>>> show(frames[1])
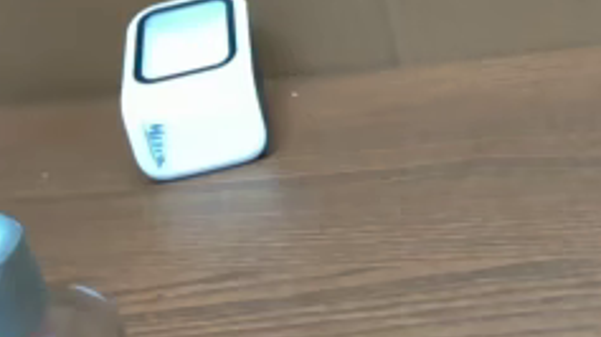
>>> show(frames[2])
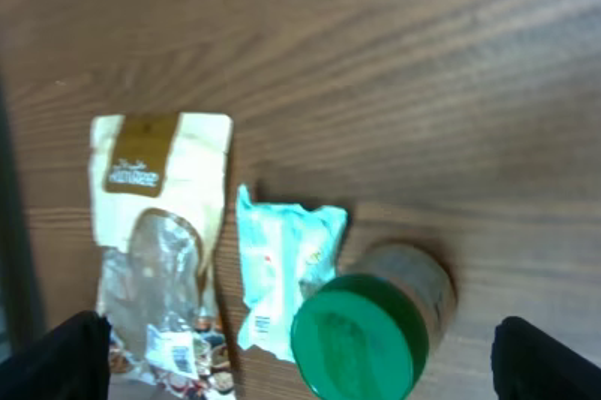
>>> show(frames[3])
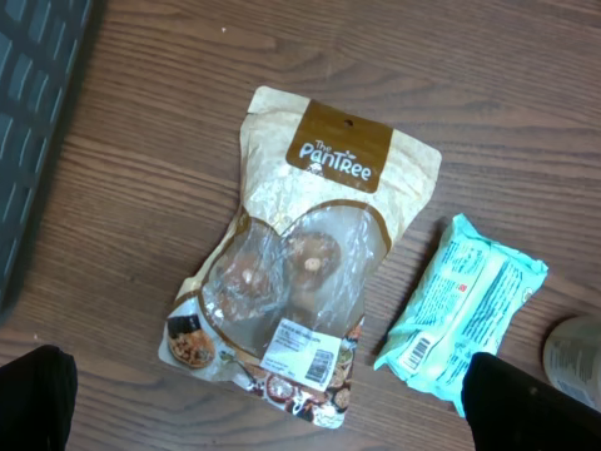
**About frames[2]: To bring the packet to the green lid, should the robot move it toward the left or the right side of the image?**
right

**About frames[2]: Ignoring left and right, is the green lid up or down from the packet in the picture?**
down

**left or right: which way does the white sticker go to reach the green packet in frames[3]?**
right

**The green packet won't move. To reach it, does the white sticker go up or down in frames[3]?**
up

